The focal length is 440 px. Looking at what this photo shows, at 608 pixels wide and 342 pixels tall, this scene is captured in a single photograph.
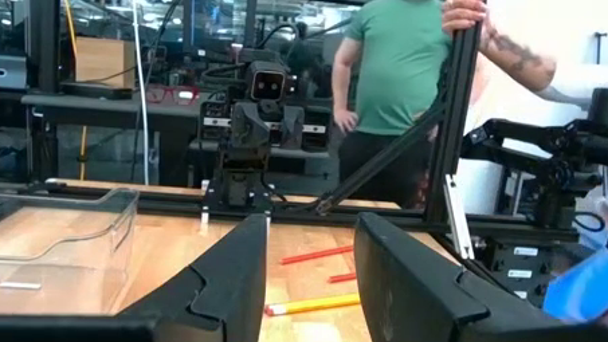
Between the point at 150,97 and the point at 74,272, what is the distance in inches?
34.15

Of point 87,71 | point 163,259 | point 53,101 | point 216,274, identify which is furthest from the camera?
point 87,71

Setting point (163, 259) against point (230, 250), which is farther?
point (163, 259)

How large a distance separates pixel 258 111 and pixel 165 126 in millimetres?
570

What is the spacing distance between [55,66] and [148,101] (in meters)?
0.26

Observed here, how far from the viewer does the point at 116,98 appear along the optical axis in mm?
1157

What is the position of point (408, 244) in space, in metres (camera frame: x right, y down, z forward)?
(0.020, 0.014, 0.086)

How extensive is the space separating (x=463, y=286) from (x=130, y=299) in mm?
488

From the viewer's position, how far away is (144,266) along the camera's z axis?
564 millimetres

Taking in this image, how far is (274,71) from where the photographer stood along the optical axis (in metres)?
0.61

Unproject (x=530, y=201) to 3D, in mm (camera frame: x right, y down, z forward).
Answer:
(455, 62, 907)

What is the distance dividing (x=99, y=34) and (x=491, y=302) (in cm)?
149.2

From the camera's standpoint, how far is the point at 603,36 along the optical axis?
1645mm

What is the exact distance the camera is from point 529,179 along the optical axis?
895 millimetres

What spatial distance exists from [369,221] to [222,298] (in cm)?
4.4

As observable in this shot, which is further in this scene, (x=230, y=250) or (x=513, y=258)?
(x=513, y=258)

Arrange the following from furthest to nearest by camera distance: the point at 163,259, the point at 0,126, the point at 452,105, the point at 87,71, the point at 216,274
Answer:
the point at 0,126 > the point at 87,71 > the point at 452,105 > the point at 163,259 > the point at 216,274

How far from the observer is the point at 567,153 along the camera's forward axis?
0.77 metres

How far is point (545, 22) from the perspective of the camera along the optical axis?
1632 mm

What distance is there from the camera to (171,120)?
109.8cm

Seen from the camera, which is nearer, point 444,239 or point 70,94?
point 444,239

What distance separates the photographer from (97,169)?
9.319 ft

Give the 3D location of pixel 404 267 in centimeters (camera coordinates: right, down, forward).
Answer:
(1.7, 1.6, 7.6)
